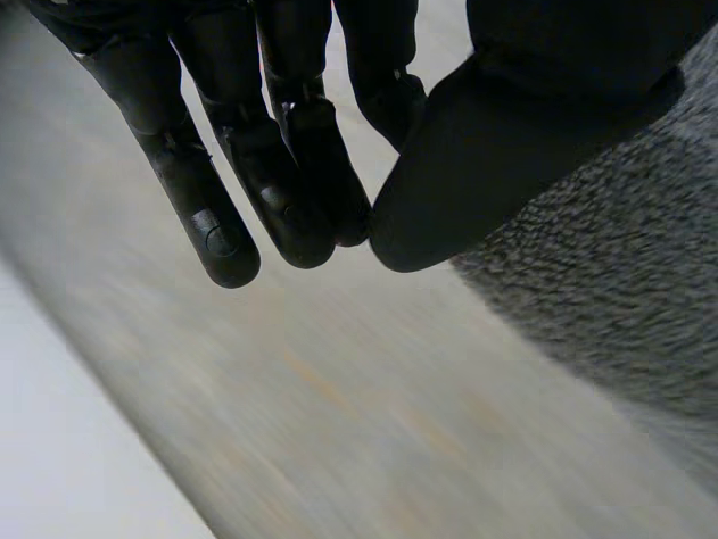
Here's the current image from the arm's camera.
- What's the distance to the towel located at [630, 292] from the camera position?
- around 494 mm
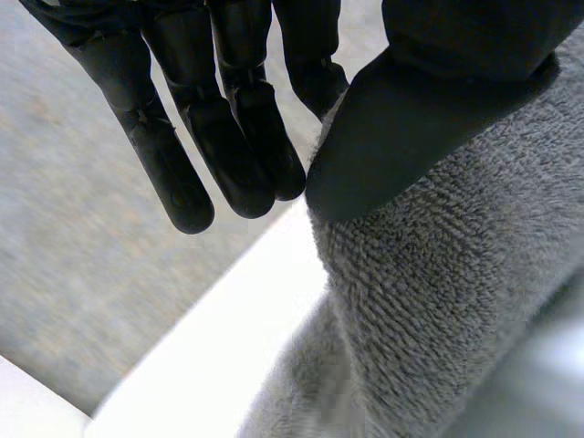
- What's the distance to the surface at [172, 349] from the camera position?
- around 555 mm
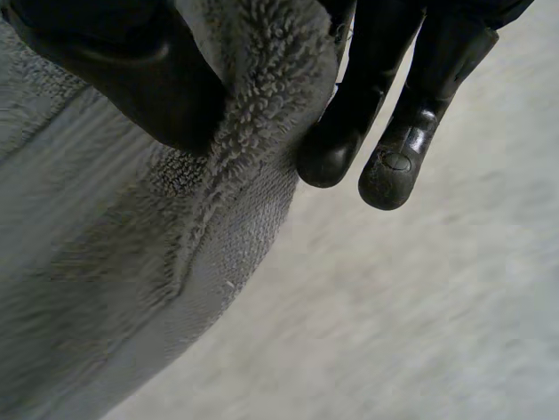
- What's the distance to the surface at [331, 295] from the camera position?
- around 495 mm
